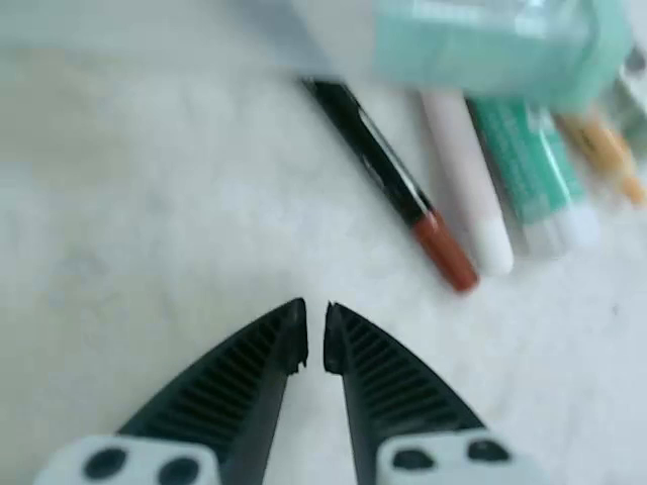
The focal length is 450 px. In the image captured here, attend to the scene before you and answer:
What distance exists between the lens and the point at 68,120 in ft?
0.462

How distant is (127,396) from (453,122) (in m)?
0.123

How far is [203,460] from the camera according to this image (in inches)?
2.89

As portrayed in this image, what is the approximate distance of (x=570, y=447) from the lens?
13.4cm

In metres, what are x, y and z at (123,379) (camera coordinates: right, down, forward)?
(-0.060, 0.039, 0.132)

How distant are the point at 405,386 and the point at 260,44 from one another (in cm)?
11.3

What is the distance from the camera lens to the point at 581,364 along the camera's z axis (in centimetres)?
13.8

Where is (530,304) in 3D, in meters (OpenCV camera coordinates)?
(0.060, 0.019, 0.139)

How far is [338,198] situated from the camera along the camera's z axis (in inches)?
5.56

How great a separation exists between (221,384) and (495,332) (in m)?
0.083

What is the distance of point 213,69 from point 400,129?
0.205 ft

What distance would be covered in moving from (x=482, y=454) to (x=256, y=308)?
78 millimetres

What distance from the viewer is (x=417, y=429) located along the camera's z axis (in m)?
0.085

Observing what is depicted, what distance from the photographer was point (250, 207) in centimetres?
14.0

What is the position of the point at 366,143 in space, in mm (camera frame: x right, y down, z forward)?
(10, -29, 135)

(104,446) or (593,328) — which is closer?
(104,446)

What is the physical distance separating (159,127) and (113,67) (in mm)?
25

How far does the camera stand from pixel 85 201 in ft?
0.453

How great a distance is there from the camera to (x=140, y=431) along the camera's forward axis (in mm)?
84

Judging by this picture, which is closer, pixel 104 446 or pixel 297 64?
pixel 104 446
